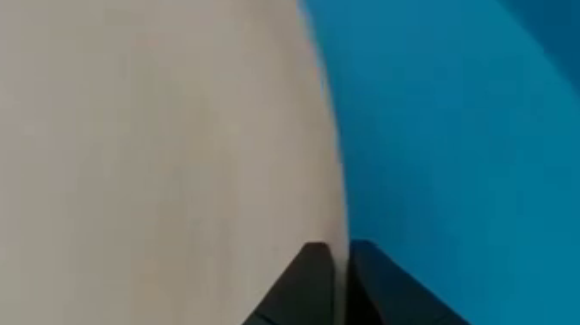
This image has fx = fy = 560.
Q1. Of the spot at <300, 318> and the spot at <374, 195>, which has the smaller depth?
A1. the spot at <300, 318>

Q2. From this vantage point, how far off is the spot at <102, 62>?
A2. 126 millimeters

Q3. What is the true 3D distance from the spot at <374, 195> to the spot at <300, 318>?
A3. 43 millimeters

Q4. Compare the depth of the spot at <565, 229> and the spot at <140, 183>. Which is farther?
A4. the spot at <140, 183>

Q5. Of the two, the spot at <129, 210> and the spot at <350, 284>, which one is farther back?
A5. the spot at <129, 210>

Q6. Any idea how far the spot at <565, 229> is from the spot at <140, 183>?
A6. 87 millimeters

